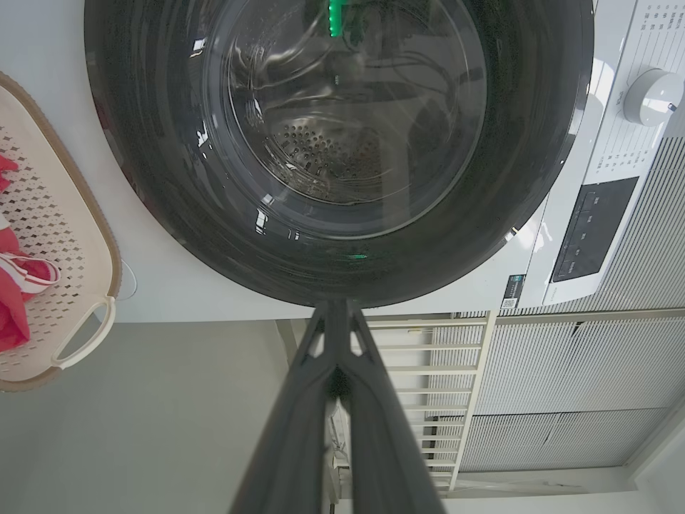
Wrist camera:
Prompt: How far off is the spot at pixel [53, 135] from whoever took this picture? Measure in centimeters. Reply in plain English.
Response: That's 40.1 cm.

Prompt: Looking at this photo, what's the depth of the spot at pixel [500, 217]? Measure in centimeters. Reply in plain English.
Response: Around 40.2 cm.

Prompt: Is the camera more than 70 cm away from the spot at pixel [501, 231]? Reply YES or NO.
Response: NO

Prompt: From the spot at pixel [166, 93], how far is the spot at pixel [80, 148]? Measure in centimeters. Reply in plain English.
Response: roughly 15.1 cm

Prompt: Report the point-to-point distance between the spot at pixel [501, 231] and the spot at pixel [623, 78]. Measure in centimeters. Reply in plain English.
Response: Roughly 20.3 cm in a straight line.

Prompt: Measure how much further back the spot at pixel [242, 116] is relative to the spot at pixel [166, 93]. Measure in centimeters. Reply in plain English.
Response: By about 6.4 cm.

